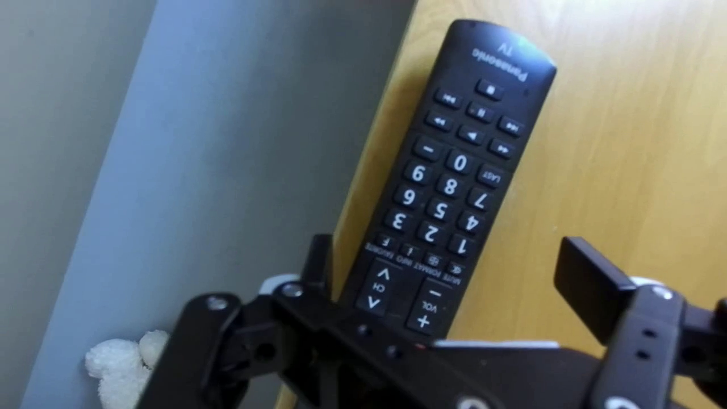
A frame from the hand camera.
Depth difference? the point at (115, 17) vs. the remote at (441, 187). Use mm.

165

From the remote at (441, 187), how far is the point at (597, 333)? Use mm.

74

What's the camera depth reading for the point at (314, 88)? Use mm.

413

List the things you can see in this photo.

A black remote control, a light wooden surface, a fluffy white object, a grey-blue surface and a black gripper are in view.

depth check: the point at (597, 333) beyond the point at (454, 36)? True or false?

false

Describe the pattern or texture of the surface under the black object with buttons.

Light wood grain

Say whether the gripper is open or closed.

The gripper is open.

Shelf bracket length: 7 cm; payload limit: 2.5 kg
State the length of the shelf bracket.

7 cm

